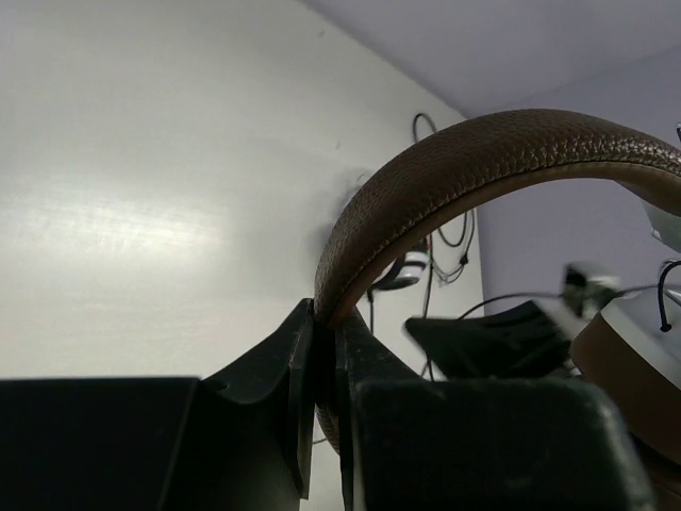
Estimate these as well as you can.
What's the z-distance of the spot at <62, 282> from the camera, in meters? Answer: ~0.320m.
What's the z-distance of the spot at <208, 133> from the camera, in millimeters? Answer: ~433mm.
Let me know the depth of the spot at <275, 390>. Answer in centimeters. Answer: ~6.9cm.
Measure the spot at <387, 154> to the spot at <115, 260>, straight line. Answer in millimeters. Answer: ~460mm.
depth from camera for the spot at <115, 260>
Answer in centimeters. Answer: ~35.1cm.
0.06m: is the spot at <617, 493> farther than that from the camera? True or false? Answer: False.
